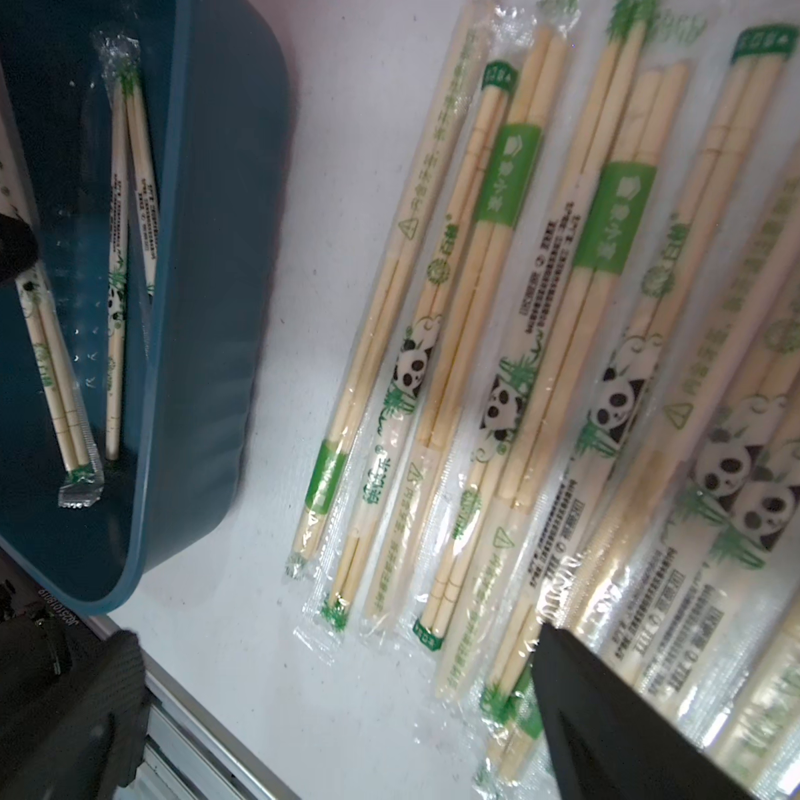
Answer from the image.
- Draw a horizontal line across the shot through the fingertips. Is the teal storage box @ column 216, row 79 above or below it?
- In the shot, the teal storage box @ column 216, row 79 is above the fingertips.
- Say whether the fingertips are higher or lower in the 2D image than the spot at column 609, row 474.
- In the 2D image, the fingertips appear lower than the spot at column 609, row 474.
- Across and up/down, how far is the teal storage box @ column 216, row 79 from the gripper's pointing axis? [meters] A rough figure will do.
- It's 0.04 m left and 0.11 m up.
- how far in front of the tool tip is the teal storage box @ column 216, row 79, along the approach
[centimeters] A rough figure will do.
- Close to 10 cm.
